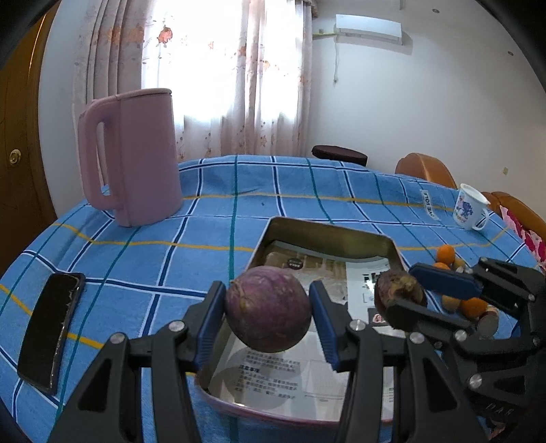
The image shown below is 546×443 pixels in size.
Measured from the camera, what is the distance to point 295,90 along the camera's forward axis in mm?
1801

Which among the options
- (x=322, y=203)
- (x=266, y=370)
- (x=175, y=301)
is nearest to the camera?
(x=266, y=370)

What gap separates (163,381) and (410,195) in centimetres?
53.8

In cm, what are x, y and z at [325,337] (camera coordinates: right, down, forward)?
(2.6, 4.5, 8.0)

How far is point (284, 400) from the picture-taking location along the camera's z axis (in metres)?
0.11

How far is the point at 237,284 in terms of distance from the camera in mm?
103

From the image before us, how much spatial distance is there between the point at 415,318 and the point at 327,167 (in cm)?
38.8

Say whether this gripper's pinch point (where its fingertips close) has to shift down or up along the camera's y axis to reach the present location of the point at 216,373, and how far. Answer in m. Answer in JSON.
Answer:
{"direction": "down", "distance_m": 0.068}

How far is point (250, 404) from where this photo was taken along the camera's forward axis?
0.11 metres

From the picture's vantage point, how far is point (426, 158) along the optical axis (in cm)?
115.1

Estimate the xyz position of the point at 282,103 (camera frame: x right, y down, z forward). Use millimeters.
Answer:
(148, -1280, 1759)

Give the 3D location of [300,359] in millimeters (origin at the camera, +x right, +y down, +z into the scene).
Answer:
(26, 99, 140)

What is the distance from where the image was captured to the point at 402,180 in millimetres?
419

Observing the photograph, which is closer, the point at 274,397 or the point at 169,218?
the point at 274,397

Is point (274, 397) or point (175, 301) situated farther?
point (175, 301)

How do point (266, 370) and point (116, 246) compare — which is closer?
point (266, 370)

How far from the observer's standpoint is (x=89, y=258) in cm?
20.8

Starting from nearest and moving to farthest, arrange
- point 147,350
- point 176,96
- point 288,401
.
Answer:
point 147,350, point 288,401, point 176,96

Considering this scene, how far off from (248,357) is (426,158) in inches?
67.48

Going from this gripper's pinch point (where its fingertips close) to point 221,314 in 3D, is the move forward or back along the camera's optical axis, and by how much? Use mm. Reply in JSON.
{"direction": "back", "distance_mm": 29}

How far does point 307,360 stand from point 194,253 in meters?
0.17

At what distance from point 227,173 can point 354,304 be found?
331 millimetres

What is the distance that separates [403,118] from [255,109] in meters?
1.75

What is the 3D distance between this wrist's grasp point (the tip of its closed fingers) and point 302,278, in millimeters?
97

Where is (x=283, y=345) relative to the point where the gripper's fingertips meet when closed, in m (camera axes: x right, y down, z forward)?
(0.009, 0.023, -0.034)

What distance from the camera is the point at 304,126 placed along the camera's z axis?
2167 millimetres

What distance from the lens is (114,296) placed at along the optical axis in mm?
169
